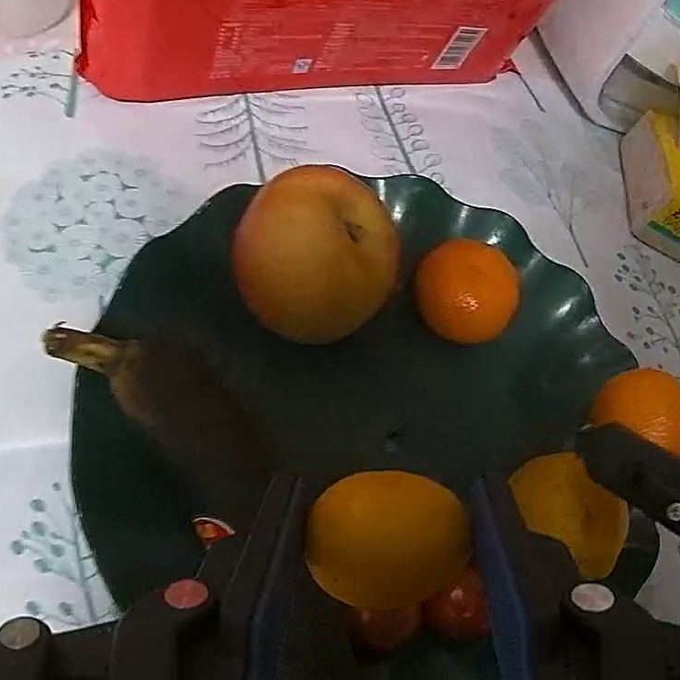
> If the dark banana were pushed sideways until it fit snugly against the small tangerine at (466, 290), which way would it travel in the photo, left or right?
right
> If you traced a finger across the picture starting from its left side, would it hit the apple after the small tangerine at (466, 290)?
no
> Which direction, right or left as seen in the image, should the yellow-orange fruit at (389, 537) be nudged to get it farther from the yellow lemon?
left
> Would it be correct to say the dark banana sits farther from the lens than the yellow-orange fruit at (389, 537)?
yes
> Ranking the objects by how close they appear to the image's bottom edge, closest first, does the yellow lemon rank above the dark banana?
yes
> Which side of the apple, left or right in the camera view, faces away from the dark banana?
right
